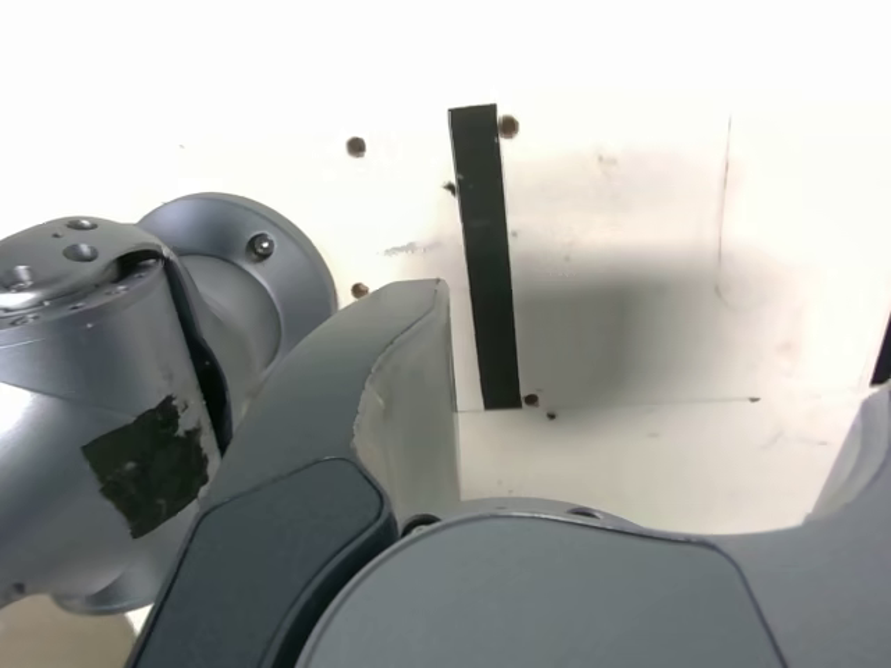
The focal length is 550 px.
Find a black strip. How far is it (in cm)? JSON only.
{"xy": [475, 146], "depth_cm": 22.6}
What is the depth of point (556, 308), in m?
0.258
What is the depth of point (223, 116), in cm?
22.9
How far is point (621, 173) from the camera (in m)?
0.226
